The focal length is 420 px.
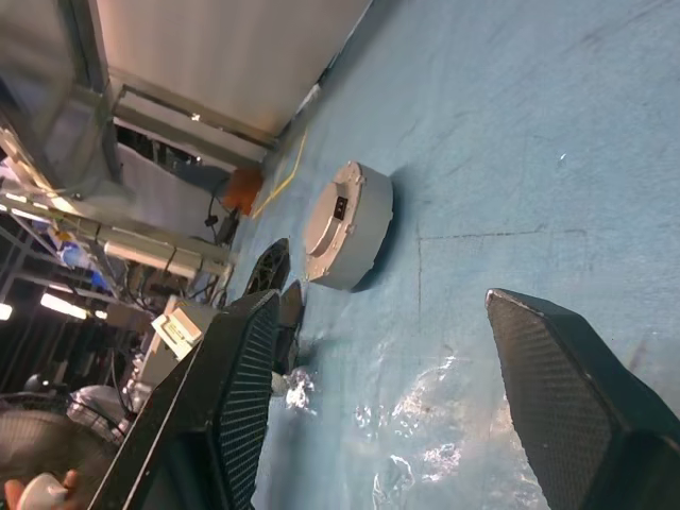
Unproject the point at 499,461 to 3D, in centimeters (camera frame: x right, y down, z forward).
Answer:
(6.2, 7.9, 16.0)

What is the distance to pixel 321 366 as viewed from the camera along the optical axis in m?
0.34

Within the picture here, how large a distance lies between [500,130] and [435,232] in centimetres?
6.8

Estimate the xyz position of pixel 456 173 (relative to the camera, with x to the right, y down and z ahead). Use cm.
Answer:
(7.2, -5.1, 25.6)

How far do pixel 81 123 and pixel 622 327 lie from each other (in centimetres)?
107.4

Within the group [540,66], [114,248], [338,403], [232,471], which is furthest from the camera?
[114,248]

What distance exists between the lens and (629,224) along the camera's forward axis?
0.474 feet

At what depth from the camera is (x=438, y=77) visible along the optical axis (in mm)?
329

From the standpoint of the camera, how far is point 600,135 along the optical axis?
168 mm

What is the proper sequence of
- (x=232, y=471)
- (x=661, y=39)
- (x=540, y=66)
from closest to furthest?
(x=232, y=471), (x=661, y=39), (x=540, y=66)

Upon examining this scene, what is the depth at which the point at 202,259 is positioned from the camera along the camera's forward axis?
1.05 m

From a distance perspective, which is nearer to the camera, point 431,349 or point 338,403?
point 431,349

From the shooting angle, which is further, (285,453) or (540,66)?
(285,453)

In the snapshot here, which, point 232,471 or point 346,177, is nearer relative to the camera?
point 232,471

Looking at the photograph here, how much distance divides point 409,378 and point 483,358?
2.18 inches

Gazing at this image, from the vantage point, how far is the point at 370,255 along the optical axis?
11.48 inches

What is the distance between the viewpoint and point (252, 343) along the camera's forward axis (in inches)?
3.21

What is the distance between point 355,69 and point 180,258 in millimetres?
663

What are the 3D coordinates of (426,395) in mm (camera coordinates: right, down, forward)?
(45, 70, 213)

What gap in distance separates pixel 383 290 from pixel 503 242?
0.11 meters

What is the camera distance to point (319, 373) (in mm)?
341

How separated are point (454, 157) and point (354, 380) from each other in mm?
161

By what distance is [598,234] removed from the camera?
154mm
